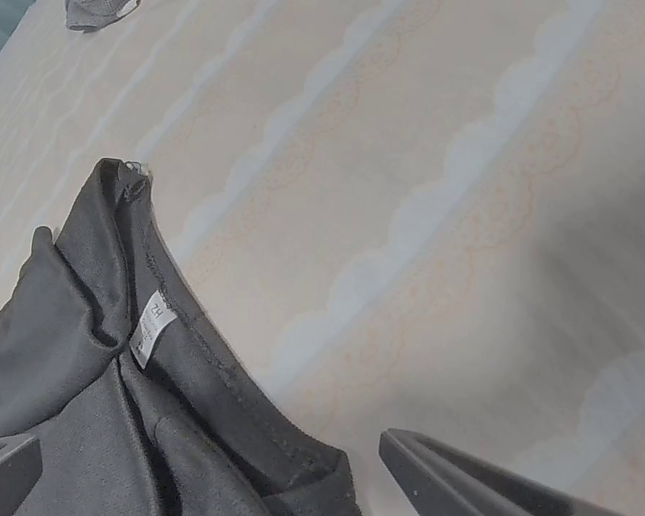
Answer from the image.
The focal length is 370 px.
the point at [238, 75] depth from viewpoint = 7.2 in
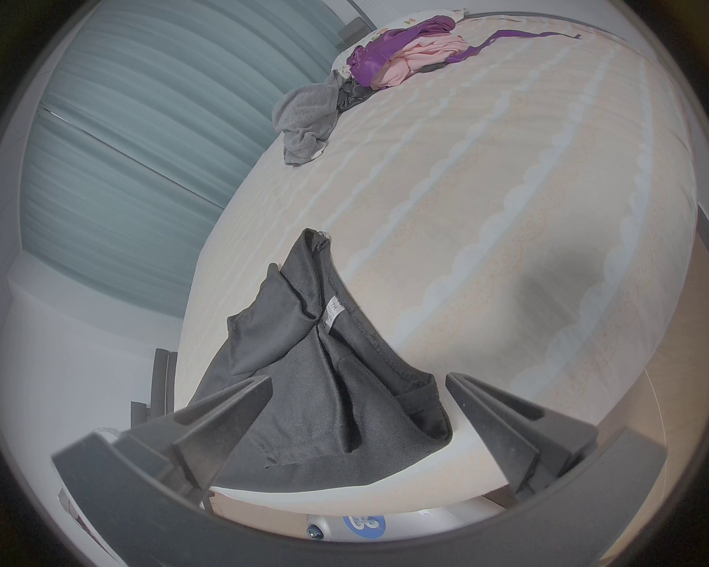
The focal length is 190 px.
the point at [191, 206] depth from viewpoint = 47.6 in
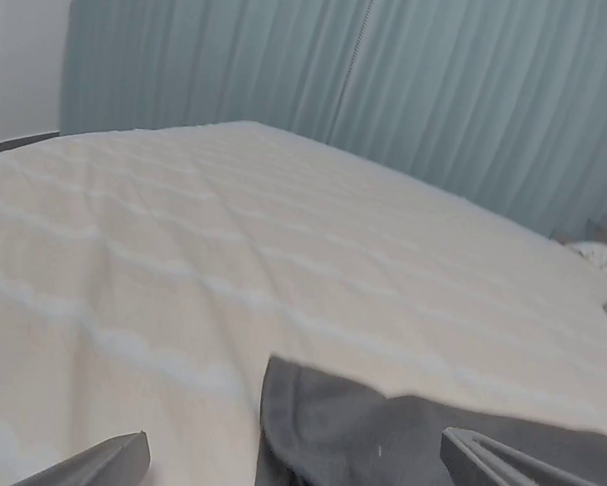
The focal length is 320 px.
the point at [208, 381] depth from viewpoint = 5.7 in
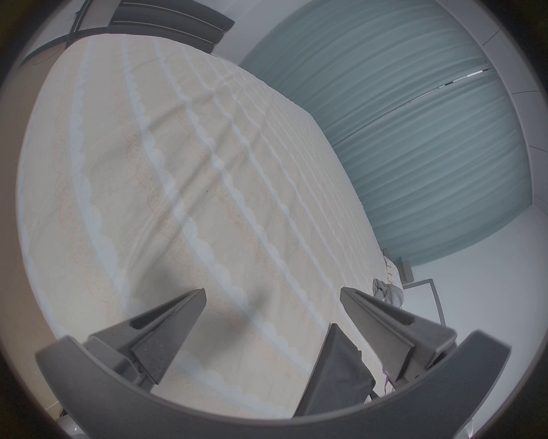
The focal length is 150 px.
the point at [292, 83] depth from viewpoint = 49.3 in
